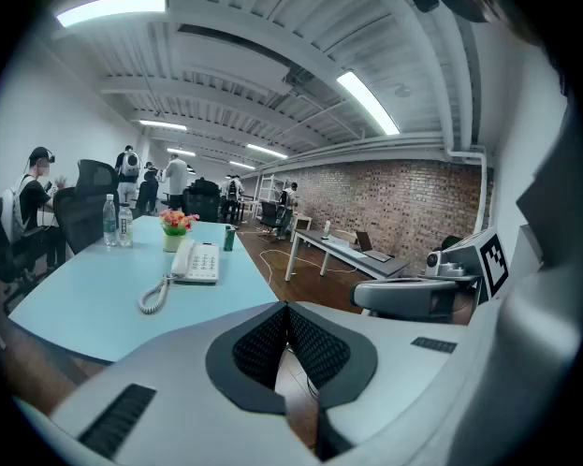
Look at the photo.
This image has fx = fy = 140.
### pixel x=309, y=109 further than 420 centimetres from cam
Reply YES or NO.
NO.

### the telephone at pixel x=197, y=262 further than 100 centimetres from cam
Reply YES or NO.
NO.

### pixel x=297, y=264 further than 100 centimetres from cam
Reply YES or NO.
YES.

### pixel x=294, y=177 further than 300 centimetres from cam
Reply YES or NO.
YES.

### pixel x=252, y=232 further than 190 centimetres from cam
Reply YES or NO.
YES.

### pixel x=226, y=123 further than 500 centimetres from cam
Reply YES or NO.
NO.

